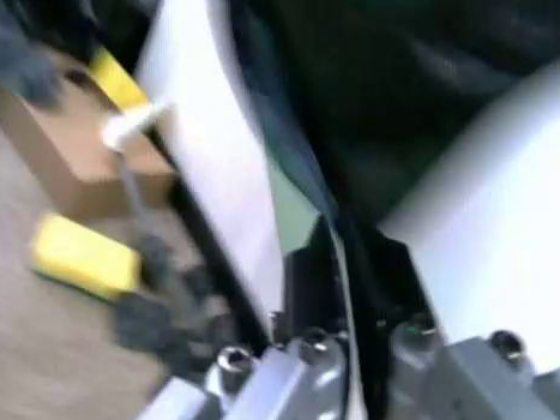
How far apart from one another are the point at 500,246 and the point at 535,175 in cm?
5.8

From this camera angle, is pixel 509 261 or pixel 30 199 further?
pixel 30 199

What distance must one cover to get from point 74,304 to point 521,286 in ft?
1.651

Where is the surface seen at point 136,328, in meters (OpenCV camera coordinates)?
(-0.188, 0.116, 0.513)

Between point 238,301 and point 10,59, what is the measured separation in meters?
0.435

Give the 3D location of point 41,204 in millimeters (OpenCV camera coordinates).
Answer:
(-335, -5, 561)

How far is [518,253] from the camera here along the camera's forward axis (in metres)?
0.360

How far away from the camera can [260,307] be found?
0.588 metres

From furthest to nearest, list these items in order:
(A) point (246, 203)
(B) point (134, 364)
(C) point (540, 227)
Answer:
(A) point (246, 203) → (B) point (134, 364) → (C) point (540, 227)

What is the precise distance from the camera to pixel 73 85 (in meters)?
0.693

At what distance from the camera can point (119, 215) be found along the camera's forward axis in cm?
63.8

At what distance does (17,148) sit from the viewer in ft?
1.975

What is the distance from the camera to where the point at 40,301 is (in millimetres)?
466

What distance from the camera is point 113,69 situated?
2.291 feet

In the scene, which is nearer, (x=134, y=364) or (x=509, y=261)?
(x=509, y=261)

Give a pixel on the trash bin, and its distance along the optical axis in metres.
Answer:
[216, 171], 0.656 metres

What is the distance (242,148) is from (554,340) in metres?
0.446

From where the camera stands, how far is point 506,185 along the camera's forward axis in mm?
368
